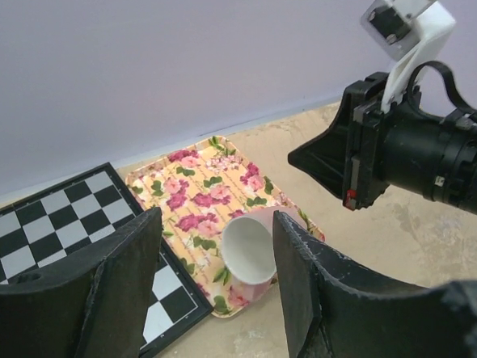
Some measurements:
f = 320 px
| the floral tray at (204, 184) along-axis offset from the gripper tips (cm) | 26.8 |
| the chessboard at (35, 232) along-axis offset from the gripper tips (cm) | 15.3 |
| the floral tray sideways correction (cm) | 4.1 to the left |
